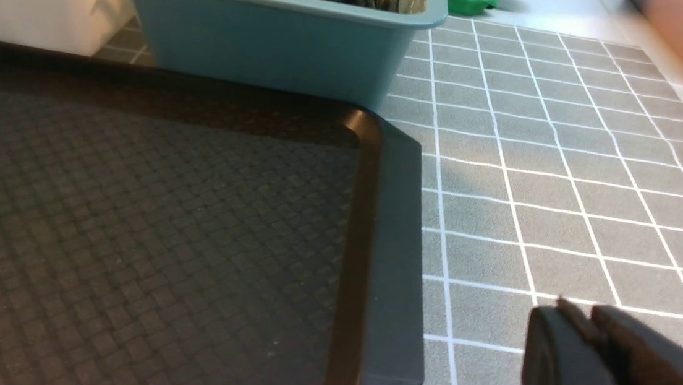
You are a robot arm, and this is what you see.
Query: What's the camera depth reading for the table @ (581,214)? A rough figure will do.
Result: About 40 cm
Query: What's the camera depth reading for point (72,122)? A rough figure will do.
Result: About 39 cm
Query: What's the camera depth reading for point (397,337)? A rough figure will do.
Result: About 25 cm
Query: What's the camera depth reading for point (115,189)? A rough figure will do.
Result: About 34 cm
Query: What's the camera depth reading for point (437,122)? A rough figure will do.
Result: About 47 cm
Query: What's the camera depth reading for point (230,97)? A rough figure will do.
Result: About 43 cm
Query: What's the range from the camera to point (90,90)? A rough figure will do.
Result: About 42 cm
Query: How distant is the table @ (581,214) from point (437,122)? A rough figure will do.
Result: About 14 cm
